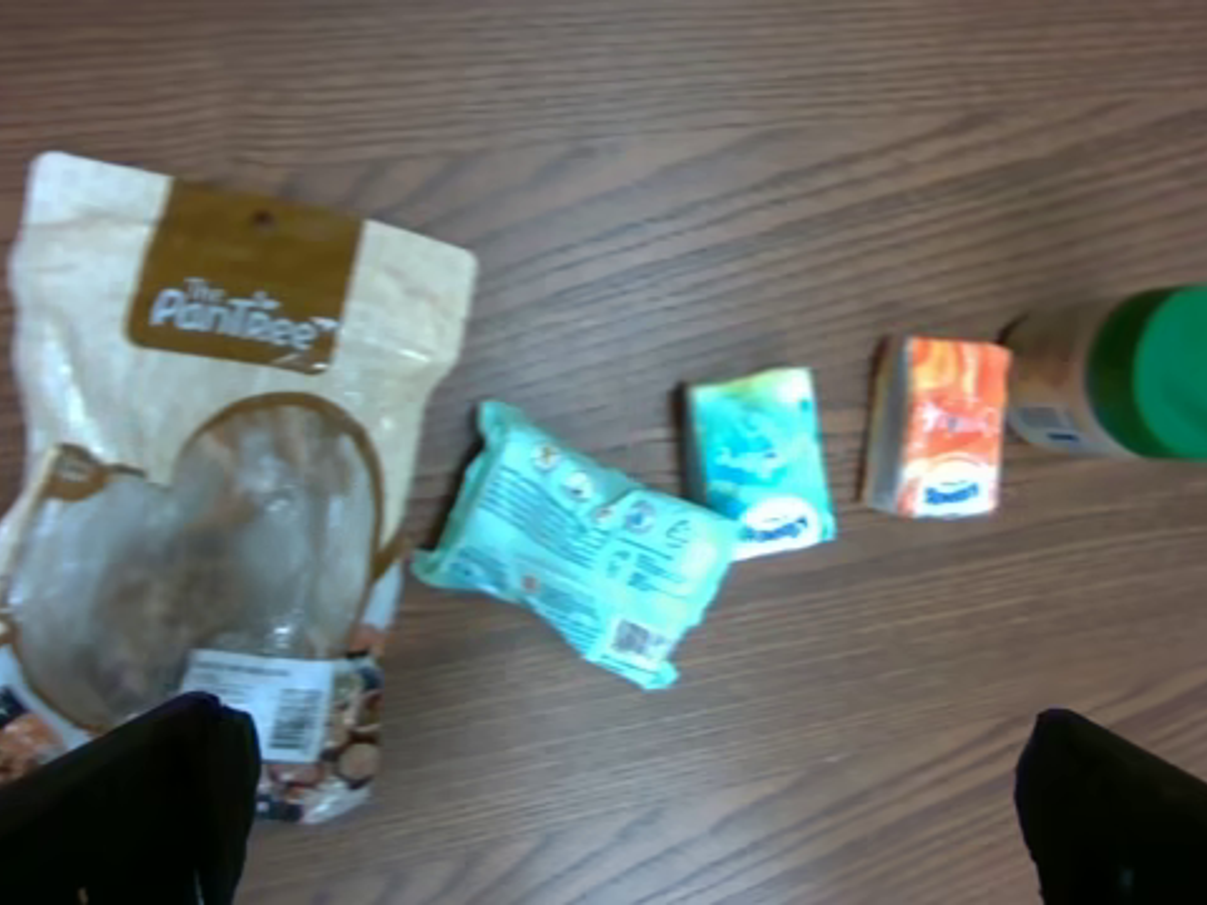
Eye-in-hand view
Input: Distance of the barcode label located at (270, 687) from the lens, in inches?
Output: Approx. 11 in
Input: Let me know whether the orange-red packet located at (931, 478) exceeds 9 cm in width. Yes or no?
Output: No
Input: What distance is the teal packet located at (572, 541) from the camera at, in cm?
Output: Approx. 32 cm
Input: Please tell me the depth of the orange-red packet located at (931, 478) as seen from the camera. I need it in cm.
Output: Approx. 34 cm
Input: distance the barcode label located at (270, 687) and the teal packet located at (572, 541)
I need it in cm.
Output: Approx. 12 cm
